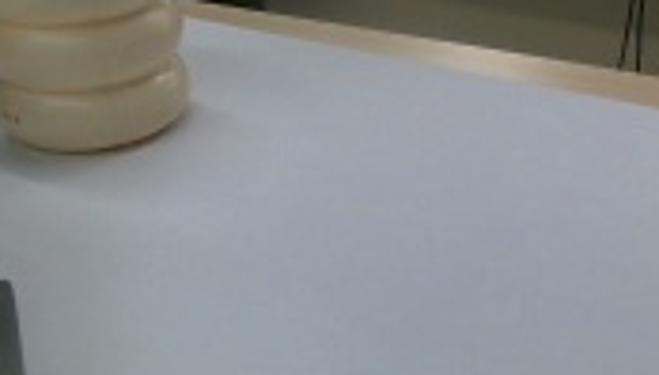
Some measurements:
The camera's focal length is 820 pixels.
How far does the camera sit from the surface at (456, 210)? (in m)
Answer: 0.349 metres
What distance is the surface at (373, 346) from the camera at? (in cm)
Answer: 27.1 centimetres
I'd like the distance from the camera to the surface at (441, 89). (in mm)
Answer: 472 millimetres
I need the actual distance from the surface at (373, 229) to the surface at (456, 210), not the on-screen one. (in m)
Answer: 0.038 metres
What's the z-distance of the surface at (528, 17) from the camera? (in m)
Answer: 1.598 metres
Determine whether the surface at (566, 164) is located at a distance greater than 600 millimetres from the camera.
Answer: no
